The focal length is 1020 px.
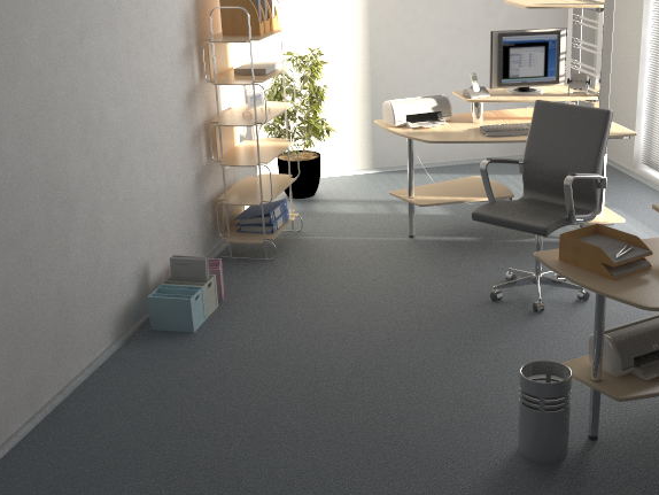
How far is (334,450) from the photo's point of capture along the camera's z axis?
14.0ft

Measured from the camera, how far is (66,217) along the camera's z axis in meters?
4.87

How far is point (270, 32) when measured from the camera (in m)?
6.38

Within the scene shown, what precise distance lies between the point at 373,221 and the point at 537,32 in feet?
5.60

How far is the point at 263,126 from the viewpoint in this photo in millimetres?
8155

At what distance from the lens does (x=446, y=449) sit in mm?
4232

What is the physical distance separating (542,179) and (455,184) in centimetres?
128

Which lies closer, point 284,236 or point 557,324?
point 557,324

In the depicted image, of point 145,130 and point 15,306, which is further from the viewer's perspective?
point 145,130

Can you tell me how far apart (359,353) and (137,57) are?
1962 millimetres

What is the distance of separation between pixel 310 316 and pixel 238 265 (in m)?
0.98

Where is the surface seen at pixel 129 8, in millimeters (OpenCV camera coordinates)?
(-1031, -1233, 5399)

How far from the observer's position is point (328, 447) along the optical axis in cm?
430

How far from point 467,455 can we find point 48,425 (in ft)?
6.16

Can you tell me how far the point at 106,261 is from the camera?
5262 mm

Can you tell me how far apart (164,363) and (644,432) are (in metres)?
2.36

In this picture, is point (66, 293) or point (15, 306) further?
point (66, 293)

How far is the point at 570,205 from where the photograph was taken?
532cm

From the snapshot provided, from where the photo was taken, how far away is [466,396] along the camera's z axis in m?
4.66

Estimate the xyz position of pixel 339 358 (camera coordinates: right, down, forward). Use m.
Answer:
(0.05, 0.56, 5.12)

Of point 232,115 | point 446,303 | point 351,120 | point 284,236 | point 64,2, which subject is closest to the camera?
point 64,2

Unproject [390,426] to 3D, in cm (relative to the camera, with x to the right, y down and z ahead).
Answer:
(27, 79, 444)

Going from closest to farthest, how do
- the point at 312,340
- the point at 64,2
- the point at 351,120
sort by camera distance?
the point at 64,2 → the point at 312,340 → the point at 351,120
